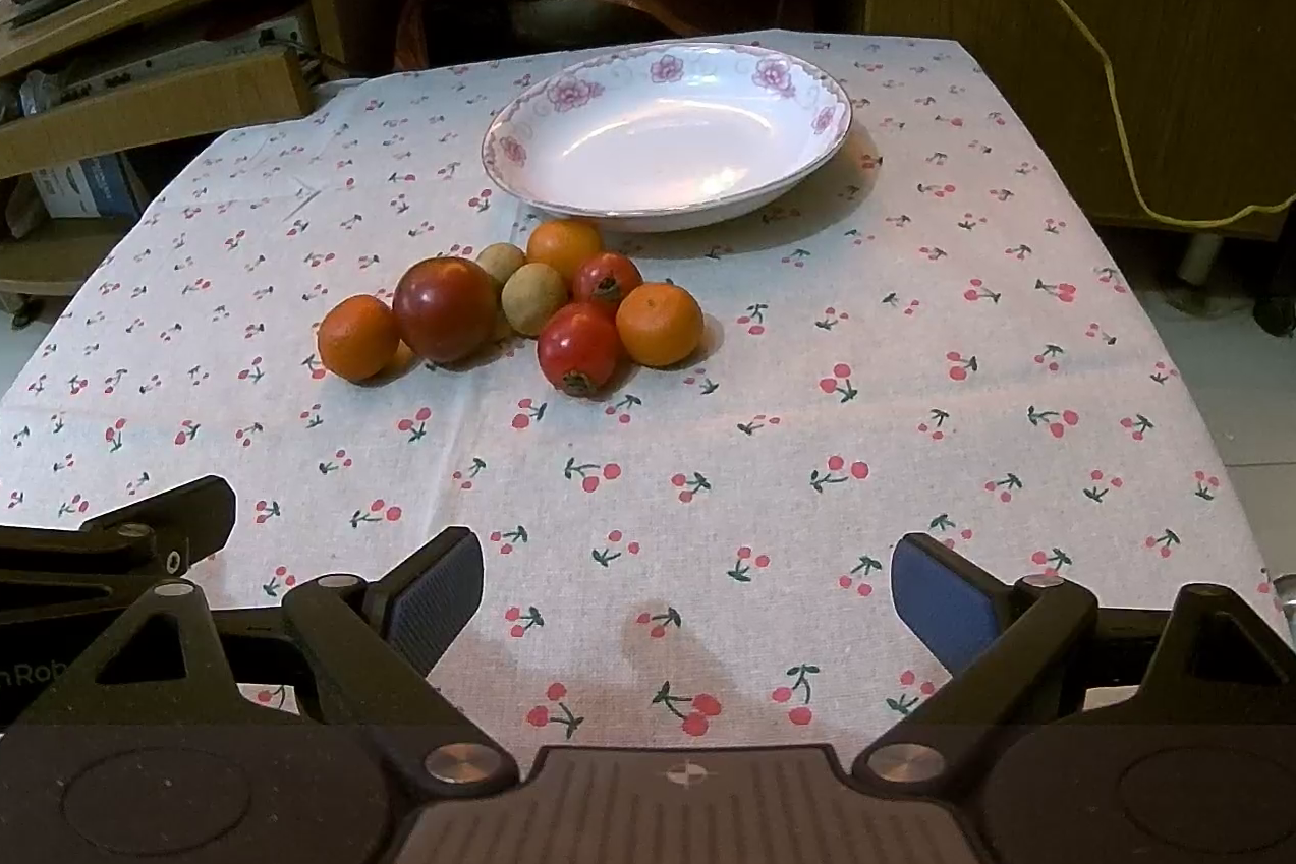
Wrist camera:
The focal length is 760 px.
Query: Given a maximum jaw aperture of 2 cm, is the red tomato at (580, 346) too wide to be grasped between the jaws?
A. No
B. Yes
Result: B. Yes
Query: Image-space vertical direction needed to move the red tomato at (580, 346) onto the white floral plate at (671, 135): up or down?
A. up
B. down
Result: A. up
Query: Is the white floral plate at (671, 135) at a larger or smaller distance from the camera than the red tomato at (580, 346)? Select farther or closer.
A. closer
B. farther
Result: B. farther
